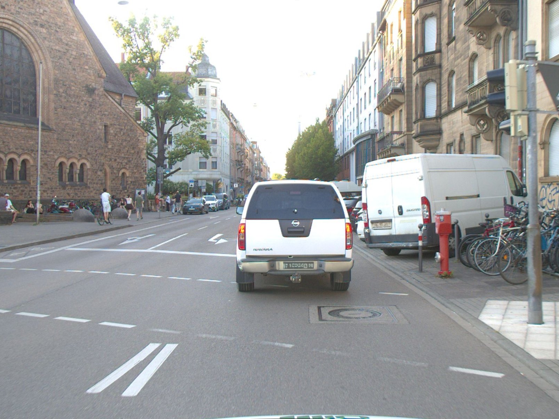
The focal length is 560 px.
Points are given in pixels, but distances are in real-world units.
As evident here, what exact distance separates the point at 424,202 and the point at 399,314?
6242 mm

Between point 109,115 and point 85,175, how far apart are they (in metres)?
6.11

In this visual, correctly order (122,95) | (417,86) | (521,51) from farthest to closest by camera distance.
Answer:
(122,95), (417,86), (521,51)

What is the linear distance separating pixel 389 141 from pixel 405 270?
30.2 m

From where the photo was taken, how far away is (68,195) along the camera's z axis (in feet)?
139

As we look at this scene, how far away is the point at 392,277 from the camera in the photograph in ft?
35.3

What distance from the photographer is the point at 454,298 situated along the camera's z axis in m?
8.28

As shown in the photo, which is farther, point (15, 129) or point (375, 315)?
point (15, 129)

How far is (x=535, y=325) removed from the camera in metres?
6.53

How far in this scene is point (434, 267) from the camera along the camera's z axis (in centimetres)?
1171

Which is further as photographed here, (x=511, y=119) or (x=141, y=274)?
(x=141, y=274)

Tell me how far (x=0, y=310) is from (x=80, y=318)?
122 cm

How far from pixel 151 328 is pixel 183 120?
68647 mm

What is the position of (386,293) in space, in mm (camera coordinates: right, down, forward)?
(1665, 1247, 8766)

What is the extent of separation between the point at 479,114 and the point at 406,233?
12.4 m

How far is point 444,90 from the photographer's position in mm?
31205

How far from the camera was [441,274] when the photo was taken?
10576mm

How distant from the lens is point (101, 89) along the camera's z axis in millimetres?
45502

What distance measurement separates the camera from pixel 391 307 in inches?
306

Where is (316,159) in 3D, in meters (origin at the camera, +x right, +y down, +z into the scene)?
(5.18, -6.75, 79.70)

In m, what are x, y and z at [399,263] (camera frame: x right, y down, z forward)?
(2.78, 1.19, 13.05)

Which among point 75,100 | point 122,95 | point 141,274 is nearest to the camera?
point 141,274
